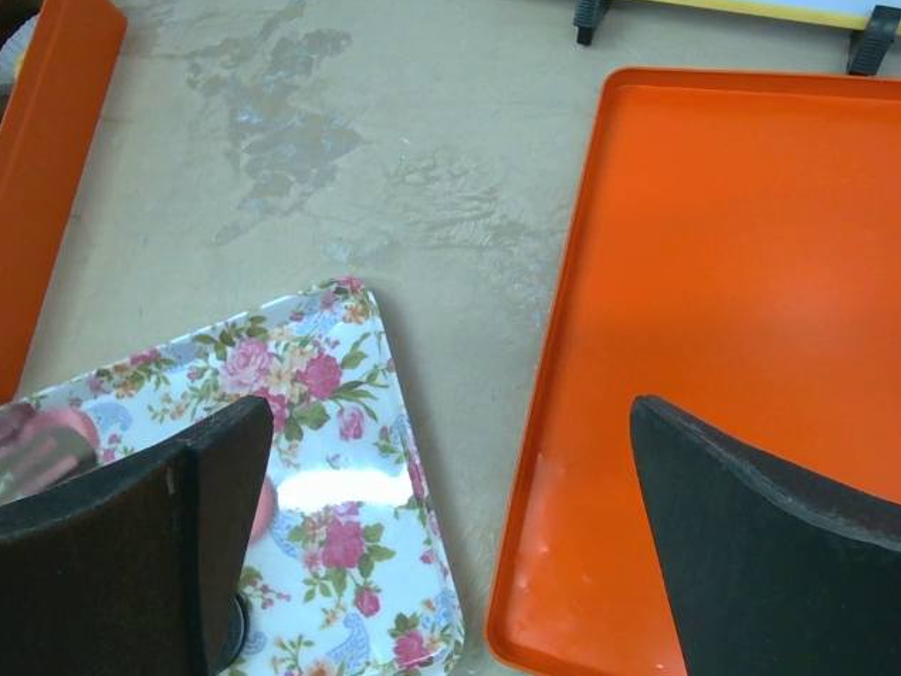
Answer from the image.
1. Align with the floral tray @ (345, 582): left or right?
A. left
B. right
A.
2. Align with the orange tray @ (788, 289): left or right?
A. right
B. left
A.
3. how much further forward from the jaw tips to the floral tray @ (345, 582)
Give it in metres.
0.018 metres
4. how far away is the orange tray @ (788, 289) from the camera in this shot
A. 0.305 metres
B. 0.545 metres
C. 0.171 metres
D. 0.972 metres
A.
